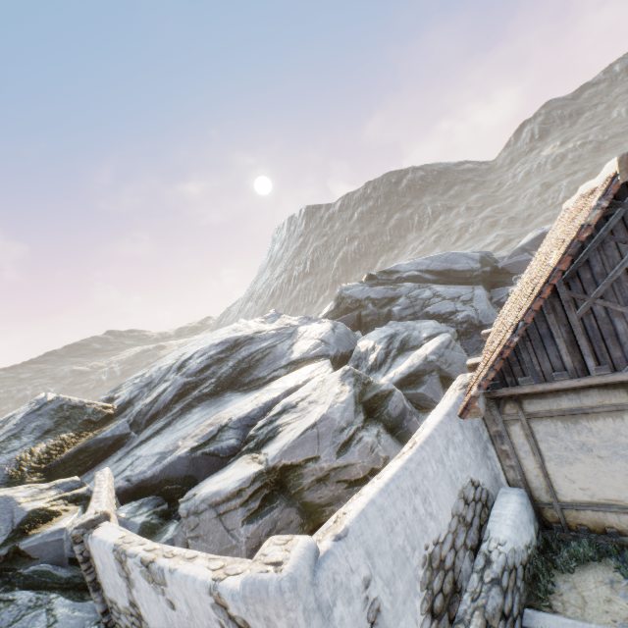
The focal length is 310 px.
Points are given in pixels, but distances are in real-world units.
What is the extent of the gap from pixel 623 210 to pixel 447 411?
4.09m

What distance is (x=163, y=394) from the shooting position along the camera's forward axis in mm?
16609

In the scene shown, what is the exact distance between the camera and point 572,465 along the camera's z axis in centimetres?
559

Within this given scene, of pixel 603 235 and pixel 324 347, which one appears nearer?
pixel 603 235

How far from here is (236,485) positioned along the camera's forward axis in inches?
309

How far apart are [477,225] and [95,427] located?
72.2m

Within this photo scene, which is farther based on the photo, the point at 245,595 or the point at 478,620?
the point at 478,620

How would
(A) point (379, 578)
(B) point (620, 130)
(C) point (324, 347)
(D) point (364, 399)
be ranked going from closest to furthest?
(A) point (379, 578) → (D) point (364, 399) → (C) point (324, 347) → (B) point (620, 130)

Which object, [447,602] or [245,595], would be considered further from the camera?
[447,602]

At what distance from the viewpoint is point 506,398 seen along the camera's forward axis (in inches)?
235

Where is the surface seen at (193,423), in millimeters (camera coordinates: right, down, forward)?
(-5306, 4829, 13859)

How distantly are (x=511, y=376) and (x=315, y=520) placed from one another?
6025mm

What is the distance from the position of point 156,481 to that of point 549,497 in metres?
11.4

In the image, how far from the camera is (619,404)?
16.5 feet

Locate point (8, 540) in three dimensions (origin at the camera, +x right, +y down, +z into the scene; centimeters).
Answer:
(-778, 576, 799)

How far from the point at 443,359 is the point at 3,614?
1543 centimetres

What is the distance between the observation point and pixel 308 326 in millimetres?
20828

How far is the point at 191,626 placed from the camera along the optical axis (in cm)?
431

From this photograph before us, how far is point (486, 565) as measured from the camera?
4.96m

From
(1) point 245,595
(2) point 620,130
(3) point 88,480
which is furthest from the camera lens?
(2) point 620,130

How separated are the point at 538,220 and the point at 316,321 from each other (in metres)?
54.7

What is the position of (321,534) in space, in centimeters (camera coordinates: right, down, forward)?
(9, 270, 385)

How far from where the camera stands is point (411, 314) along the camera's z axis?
2119 centimetres
